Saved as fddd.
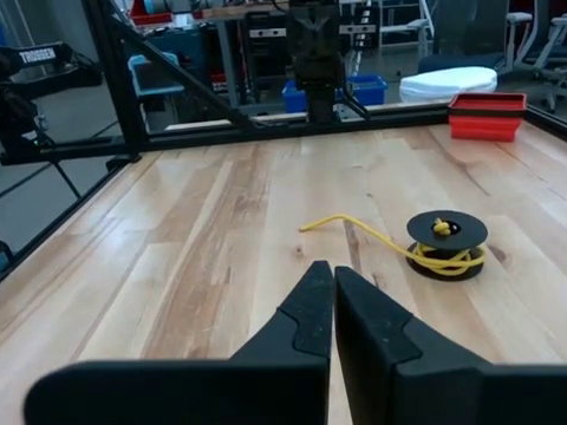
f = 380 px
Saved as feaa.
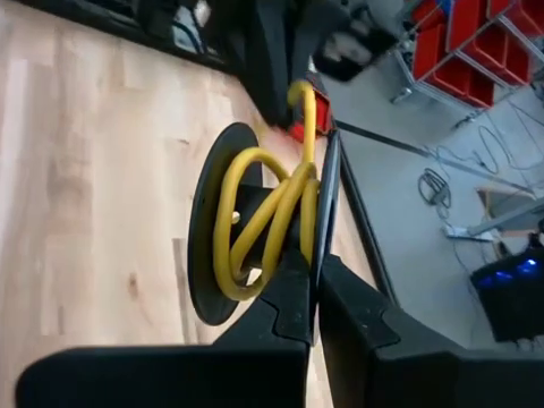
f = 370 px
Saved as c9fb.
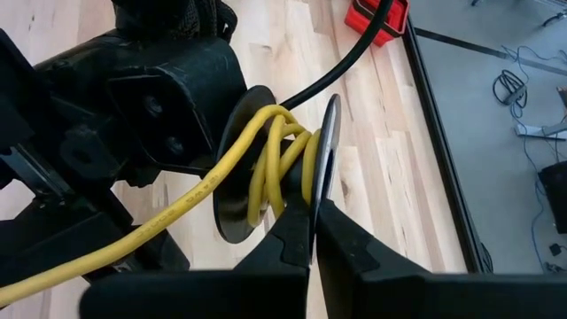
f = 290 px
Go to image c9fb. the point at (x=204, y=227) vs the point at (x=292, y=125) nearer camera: the point at (x=292, y=125)
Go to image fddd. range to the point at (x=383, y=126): 28.1 in
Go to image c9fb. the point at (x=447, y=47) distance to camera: 83.2 in
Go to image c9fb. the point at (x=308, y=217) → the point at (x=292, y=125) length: 2.1 in
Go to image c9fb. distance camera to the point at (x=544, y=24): 114.3 in
